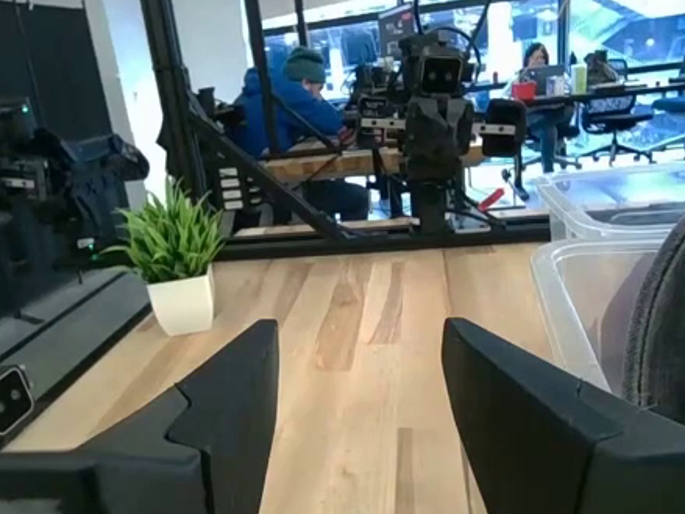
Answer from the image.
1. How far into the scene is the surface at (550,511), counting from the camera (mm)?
68
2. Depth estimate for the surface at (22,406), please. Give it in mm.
422
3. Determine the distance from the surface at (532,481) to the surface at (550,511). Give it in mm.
5
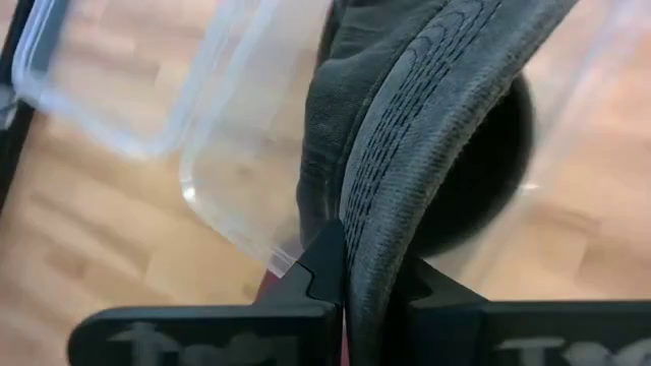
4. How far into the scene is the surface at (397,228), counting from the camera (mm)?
70
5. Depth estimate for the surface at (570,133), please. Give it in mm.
279
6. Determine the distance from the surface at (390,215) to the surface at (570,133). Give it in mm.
289
